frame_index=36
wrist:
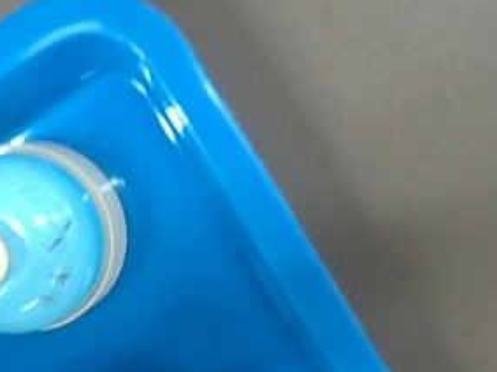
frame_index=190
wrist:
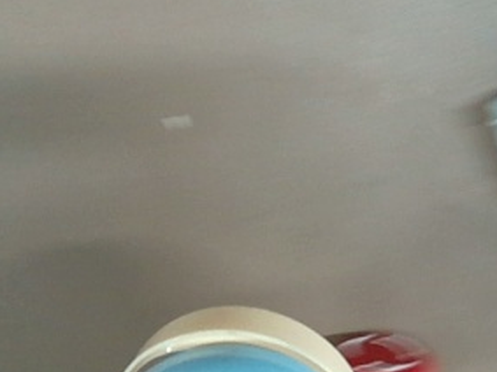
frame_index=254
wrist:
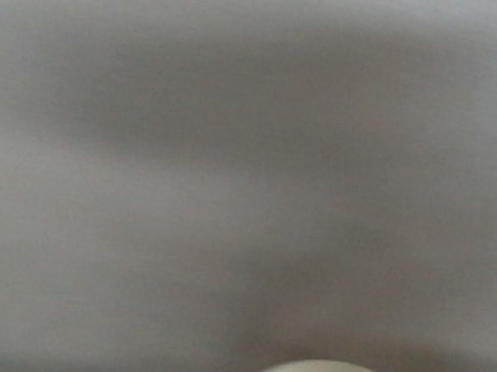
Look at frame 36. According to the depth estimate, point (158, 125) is 0.234 m from the camera.
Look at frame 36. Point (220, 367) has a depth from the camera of 0.241 m.
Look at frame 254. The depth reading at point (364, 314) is 0.166 m.
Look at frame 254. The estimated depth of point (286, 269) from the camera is 0.169 m.
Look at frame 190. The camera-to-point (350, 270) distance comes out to 0.271 m.
